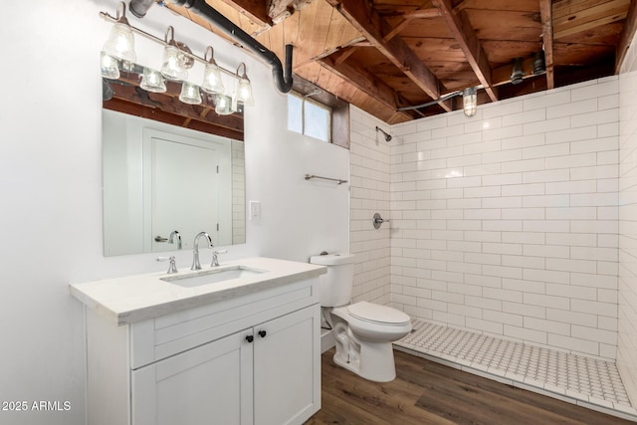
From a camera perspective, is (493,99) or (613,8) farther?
(493,99)

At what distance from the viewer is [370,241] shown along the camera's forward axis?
9.93 feet

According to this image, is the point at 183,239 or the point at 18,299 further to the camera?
the point at 183,239

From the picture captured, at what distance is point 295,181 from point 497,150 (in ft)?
6.34

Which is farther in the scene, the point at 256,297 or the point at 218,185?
the point at 218,185

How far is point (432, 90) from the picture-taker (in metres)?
2.53

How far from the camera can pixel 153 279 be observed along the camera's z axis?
1.32 metres

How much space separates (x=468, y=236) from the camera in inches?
113

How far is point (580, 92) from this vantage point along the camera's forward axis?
7.70 feet

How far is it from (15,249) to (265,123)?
4.60ft

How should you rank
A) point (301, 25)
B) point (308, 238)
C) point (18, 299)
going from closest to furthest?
point (18, 299) → point (301, 25) → point (308, 238)

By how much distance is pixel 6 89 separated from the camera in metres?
1.08

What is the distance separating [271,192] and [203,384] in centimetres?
122

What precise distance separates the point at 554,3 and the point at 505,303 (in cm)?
230

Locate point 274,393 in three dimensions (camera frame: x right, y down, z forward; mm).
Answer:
(-209, 854, 1382)

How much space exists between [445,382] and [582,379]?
919mm

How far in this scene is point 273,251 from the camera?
6.73ft

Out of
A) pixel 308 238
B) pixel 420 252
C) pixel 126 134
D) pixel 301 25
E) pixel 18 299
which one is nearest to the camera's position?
pixel 18 299

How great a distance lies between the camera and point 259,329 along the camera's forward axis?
4.29ft

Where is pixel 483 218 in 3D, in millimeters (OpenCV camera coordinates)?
(1571, 57, 2795)

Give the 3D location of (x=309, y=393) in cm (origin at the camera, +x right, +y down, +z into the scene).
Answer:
(-5, 98, 158)

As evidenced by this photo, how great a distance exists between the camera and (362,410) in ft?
5.78

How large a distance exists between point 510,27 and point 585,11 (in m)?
0.38
